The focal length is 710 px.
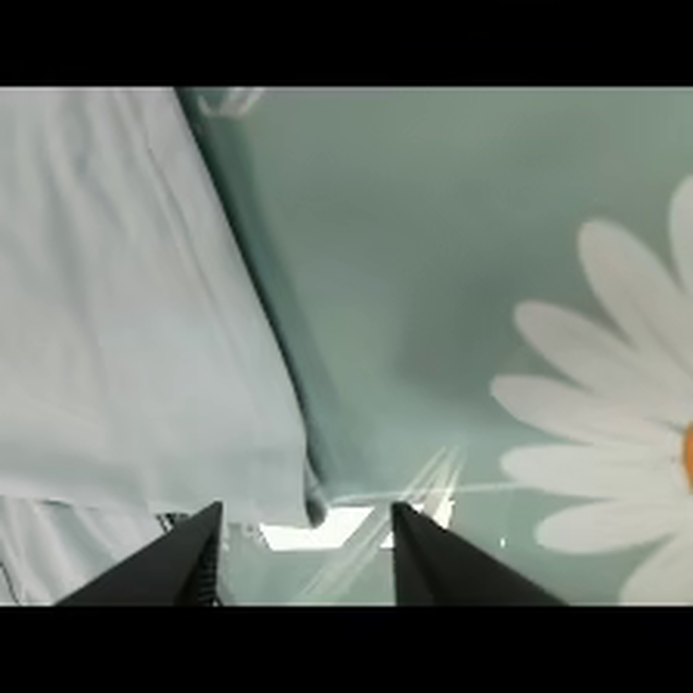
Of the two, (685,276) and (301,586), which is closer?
(685,276)

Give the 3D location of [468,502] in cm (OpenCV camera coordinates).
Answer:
(4.9, 3.4, 20.5)

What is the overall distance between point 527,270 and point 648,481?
5.9 cm

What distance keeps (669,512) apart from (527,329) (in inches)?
2.20

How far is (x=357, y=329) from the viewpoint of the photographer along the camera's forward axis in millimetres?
198

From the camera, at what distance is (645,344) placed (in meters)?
0.155

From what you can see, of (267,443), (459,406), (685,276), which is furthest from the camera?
(267,443)

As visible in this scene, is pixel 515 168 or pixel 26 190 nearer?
pixel 515 168

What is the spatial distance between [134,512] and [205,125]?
0.610 feet

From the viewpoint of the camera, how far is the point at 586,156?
5.65 inches

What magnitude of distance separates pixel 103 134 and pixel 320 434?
11.4cm

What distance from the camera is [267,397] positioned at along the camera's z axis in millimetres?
232

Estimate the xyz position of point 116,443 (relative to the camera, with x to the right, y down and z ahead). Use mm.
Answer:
(-78, 25, 300)

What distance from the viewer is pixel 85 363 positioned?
28.3cm

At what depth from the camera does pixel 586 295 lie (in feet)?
0.515

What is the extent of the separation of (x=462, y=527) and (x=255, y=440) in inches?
3.02

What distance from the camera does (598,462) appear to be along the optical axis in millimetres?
175

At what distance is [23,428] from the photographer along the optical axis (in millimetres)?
338

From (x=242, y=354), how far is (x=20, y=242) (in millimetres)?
105

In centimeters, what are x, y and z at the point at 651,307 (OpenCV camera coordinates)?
(7.4, -1.6, 15.1)

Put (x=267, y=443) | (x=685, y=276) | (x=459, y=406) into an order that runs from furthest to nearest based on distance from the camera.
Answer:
(x=267, y=443), (x=459, y=406), (x=685, y=276)

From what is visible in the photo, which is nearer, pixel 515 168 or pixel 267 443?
pixel 515 168

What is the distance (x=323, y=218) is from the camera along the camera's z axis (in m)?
0.186
